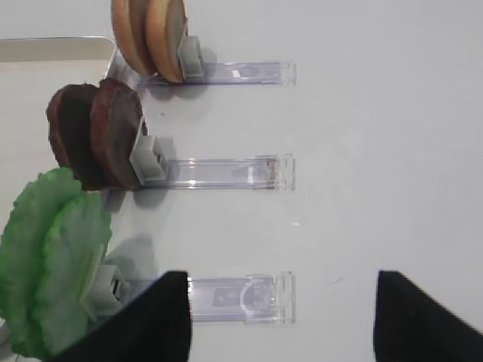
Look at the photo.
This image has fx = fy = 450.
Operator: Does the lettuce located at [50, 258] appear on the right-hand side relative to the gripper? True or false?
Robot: False
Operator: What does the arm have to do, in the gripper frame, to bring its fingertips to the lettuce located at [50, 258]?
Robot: 11.6 cm left, 3.9 cm down and 9.8 cm forward
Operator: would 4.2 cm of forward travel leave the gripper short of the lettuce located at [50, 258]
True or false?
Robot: True
